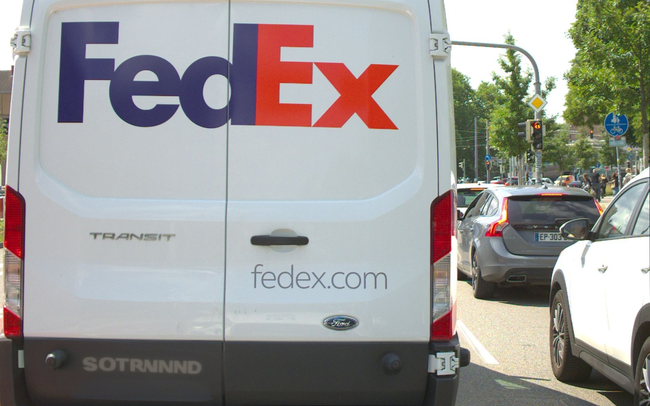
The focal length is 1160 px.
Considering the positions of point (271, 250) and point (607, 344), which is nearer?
point (271, 250)

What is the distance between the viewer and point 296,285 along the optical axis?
15.5ft

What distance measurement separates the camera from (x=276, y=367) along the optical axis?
469 centimetres

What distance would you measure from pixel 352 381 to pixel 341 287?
38 centimetres

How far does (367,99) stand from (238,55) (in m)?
0.57

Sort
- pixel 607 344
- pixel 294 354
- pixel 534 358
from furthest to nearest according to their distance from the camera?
pixel 534 358, pixel 607 344, pixel 294 354

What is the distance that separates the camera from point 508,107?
4272 cm

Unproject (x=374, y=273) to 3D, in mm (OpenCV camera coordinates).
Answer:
(212, 305, 4769)

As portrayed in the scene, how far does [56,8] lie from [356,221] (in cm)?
155

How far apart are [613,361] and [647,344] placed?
2.82 ft

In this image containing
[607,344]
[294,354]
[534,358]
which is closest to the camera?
[294,354]

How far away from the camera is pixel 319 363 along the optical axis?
15.4 feet

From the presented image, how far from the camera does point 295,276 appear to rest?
15.6 ft

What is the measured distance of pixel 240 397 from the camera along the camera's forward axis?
469 centimetres

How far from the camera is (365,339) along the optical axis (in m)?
4.71

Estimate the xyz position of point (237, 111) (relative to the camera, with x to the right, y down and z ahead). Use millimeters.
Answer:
(-351, -357, 4776)

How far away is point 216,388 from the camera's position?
471 cm

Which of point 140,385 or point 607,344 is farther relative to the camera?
point 607,344

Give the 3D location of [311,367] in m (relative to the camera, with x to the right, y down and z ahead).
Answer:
(-0.05, 0.68, 4.68)

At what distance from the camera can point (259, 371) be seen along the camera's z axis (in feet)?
15.3

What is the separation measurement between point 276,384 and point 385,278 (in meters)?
0.62

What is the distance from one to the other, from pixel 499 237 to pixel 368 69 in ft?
31.0
